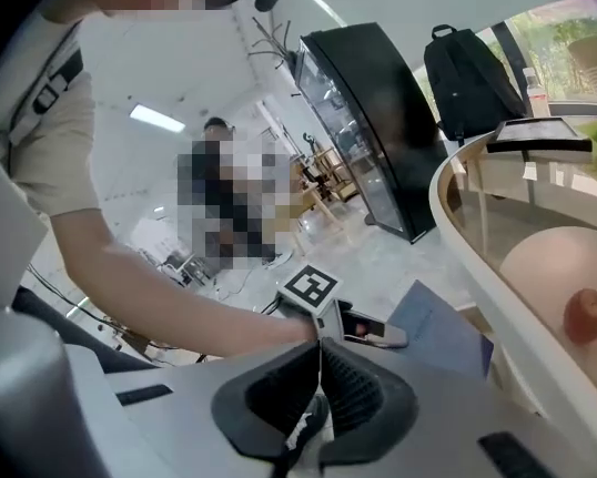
So how far away from us is the spot at column 382, row 278 in this picture (m)? Format: JSON

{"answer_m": 0.719}

Of the spot at column 302, row 403 and the spot at column 329, row 108, which is a longer way from the camera? Format: JSON

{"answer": "spot at column 329, row 108"}

Report the point-to-point distance between the spot at column 431, row 150 and the spot at column 271, row 281. [m] Format: JSON

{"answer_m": 1.598}

Tell me if the spot at column 408, row 253 is nearer to the camera than 0.45 m. Format: JSON

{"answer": false}

Can you measure the spot at column 329, row 108 to the spot at column 302, row 403 (m)? Format: JSON

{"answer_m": 1.022}

Report the depth value at the spot at column 388, row 244. [m] Format: JSON

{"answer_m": 0.906}

From the camera's point of view, which is nearer: the spot at column 271, row 281 or the spot at column 431, row 150? Format: JSON

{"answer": "spot at column 431, row 150"}

